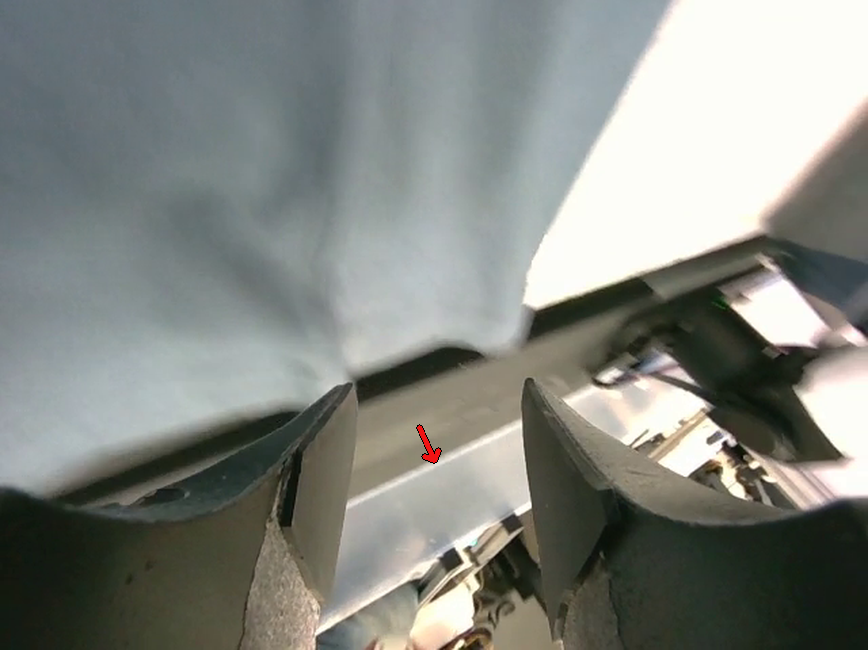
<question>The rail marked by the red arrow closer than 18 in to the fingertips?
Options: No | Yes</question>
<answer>Yes</answer>
